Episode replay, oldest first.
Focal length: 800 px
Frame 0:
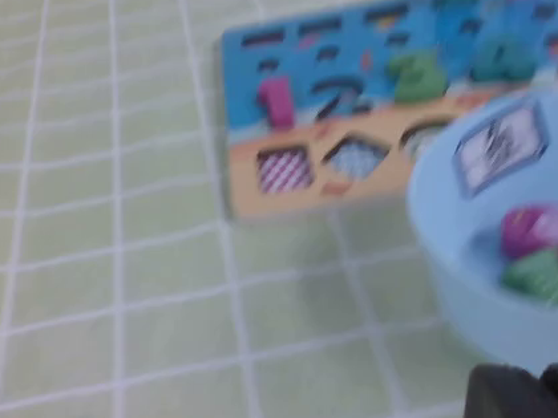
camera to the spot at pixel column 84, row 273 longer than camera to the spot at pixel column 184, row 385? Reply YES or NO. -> YES
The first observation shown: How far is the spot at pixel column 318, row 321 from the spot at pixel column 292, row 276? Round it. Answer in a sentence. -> The distance of the spot at pixel column 318, row 321 from the spot at pixel column 292, row 276 is about 3 cm.
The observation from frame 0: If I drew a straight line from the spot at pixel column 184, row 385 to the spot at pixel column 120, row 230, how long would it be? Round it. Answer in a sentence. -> As the crow flies, the spot at pixel column 184, row 385 to the spot at pixel column 120, row 230 is 10 cm.
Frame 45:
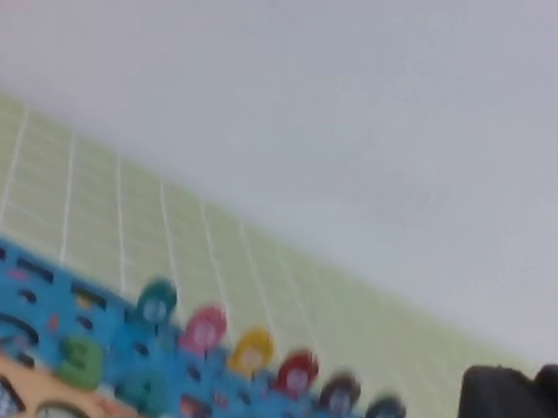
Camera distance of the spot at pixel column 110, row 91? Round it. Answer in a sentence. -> The spot at pixel column 110, row 91 sits 69 cm from the camera.
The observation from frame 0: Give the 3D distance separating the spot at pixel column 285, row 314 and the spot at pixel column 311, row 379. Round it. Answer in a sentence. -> The vector from the spot at pixel column 285, row 314 to the spot at pixel column 311, row 379 has a length of 4 cm.
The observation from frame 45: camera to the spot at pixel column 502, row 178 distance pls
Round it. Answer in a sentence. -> The distance from the camera to the spot at pixel column 502, row 178 is 82 cm.
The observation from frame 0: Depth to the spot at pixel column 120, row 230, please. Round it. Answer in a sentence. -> The camera sees the spot at pixel column 120, row 230 at a depth of 37 cm.
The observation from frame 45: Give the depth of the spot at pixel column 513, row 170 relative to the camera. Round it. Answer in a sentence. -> From where the picture was taken, the spot at pixel column 513, row 170 is about 81 cm away.
